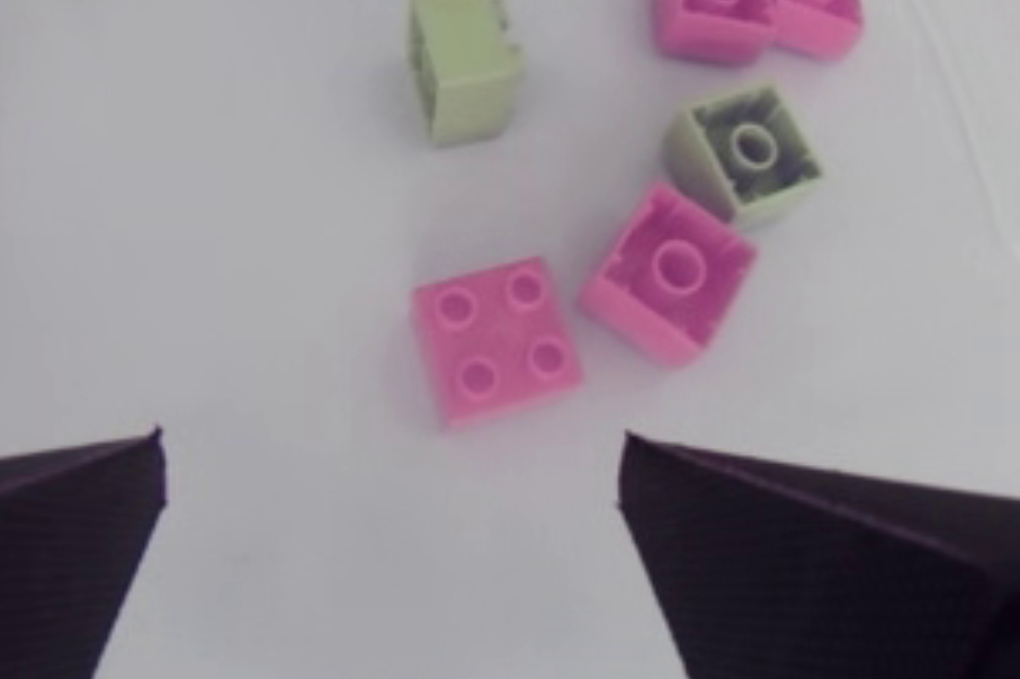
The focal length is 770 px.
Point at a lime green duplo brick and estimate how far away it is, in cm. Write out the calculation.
Pixel: (467, 62)
Opposite edges: (414, 65), (518, 53)
Size in the image = sqrt((518 - 414)^2 + (65 - 53)^2) = 105 px
Real size ≈ 2.5 cm
Distance from the camera = focal length * real size / size in the image = 770 * 2.5 / 105 = 18.3 cm
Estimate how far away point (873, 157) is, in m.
0.207
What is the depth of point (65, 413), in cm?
17.7
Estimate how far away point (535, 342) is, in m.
0.166
